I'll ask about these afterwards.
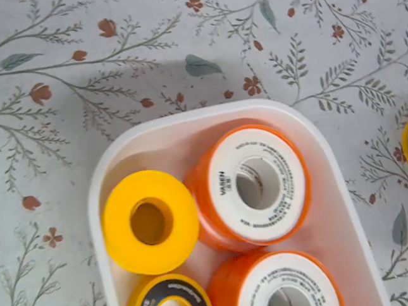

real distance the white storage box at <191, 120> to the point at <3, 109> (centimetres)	13
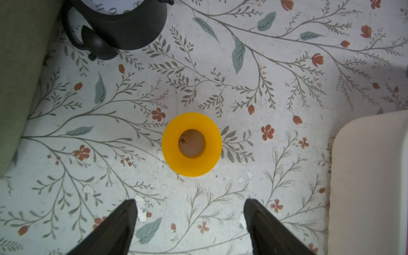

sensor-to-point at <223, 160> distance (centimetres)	16
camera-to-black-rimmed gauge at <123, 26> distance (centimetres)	13
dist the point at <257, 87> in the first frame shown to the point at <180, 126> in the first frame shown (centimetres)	12
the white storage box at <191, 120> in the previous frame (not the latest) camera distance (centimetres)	27
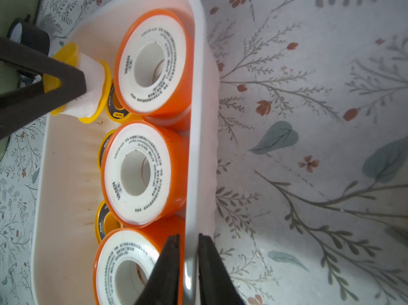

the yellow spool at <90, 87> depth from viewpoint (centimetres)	13
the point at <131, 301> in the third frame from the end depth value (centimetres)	28
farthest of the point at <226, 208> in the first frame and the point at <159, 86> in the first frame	point at <159, 86> in the first frame
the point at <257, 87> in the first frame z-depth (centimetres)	36
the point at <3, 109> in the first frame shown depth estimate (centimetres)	28
